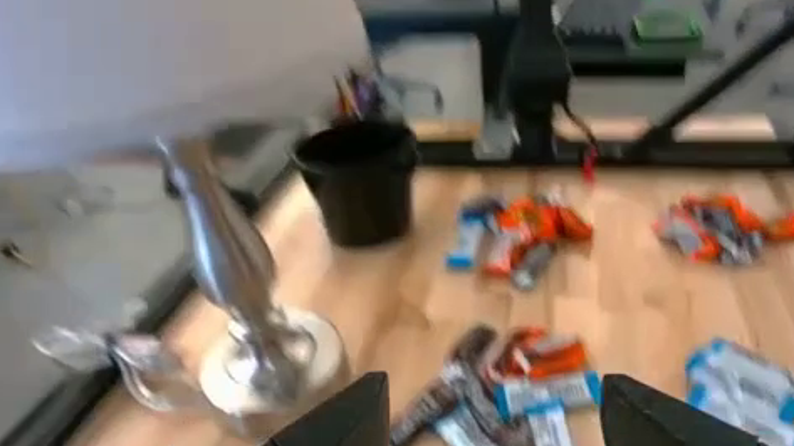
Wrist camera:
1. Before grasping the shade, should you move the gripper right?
no
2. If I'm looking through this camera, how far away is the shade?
~214mm
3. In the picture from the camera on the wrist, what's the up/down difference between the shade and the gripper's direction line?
66mm up
